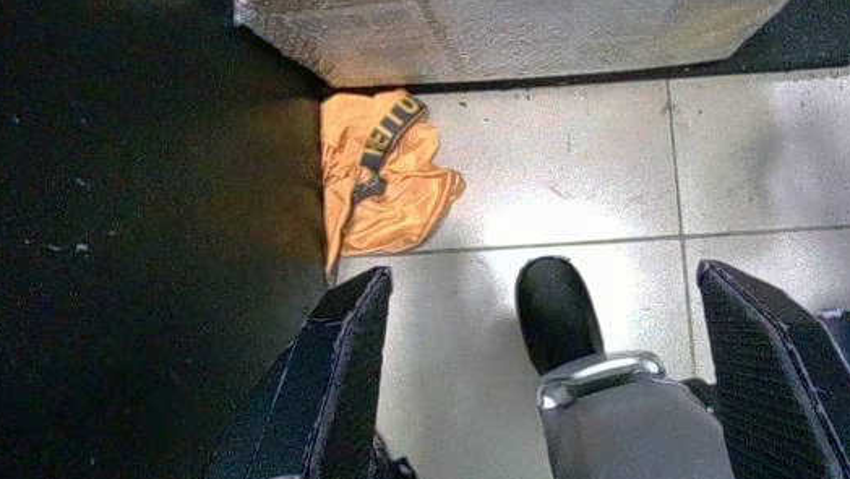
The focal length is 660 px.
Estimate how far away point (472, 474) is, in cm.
62.7
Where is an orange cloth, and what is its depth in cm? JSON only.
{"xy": [398, 220], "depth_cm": 64.1}
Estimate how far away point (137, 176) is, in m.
0.312
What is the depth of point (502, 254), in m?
0.646
